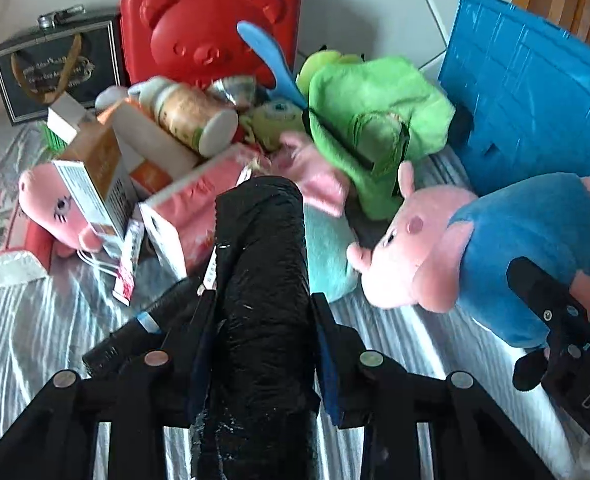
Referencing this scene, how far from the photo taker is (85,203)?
20.7 cm

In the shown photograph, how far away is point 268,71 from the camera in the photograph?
1.544 feet

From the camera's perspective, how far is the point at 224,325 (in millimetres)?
107

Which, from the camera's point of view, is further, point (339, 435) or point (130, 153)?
point (130, 153)

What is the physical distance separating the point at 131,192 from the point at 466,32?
1.580 feet

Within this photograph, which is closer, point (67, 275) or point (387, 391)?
point (387, 391)

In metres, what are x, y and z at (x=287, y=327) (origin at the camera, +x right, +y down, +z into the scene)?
(-0.002, 0.030, 0.106)

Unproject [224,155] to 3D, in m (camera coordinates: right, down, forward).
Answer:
(-0.065, -0.078, 0.277)

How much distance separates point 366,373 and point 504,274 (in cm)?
9.0

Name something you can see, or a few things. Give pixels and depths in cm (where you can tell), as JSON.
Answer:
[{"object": "black plastic-wrapped roll", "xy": [262, 324], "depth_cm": 10.5}, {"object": "plush", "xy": [489, 253]}, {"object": "bottle", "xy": [186, 117], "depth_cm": 25.0}, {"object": "blue crate", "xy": [554, 92]}]

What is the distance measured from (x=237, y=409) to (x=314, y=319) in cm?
4.2

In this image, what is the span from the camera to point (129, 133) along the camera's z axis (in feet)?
0.871

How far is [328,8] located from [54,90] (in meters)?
0.579

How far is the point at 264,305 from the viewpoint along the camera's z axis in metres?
0.109

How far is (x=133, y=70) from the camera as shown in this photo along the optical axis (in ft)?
1.297

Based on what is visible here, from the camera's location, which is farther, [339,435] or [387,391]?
[339,435]

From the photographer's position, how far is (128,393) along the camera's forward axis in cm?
6.2

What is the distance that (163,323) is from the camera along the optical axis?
0.241m
